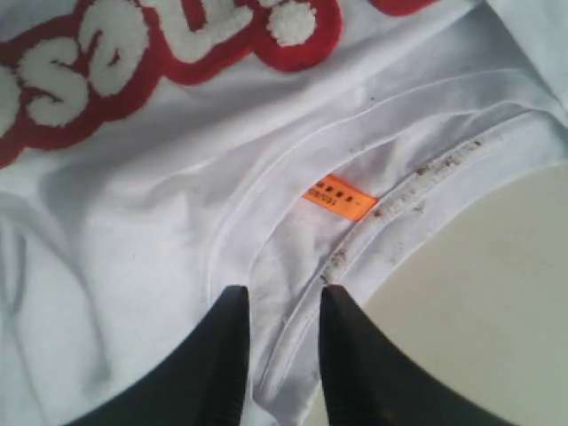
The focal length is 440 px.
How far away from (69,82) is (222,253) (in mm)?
112

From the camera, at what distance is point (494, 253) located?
0.184 metres

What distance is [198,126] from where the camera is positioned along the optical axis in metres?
0.201

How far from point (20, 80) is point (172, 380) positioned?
0.204 meters

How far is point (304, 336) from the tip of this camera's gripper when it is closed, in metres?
0.088

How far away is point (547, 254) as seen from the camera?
0.180m

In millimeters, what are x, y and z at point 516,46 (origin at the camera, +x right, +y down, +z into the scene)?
(97, -62, 182)

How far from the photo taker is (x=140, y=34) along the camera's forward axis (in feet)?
0.672

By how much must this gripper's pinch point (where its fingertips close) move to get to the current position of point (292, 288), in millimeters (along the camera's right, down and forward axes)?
(5, 11, 81)

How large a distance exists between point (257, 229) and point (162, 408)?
0.141 meters

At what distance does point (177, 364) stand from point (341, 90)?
149mm

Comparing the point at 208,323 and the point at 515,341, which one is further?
the point at 515,341

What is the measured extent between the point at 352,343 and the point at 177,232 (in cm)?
13.7

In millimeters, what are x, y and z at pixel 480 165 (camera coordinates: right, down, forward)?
(84, -13, 186)

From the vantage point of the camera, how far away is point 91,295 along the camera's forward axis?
0.218 metres

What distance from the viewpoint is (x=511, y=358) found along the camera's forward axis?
0.598 ft

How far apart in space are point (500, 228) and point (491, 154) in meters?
0.031

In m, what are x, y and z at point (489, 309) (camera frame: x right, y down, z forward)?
(0.086, 0.047, 0.185)

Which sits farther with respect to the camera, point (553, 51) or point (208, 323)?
point (553, 51)

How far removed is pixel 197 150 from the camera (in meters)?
0.200

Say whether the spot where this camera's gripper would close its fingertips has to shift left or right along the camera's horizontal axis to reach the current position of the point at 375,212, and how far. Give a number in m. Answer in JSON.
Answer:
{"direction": "right", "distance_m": 0.042}

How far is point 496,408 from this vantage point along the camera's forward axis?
0.183 meters

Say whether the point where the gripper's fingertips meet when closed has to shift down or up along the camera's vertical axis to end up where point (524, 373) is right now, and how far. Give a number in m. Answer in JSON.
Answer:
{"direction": "down", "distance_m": 0.041}

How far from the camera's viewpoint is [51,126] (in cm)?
21.8
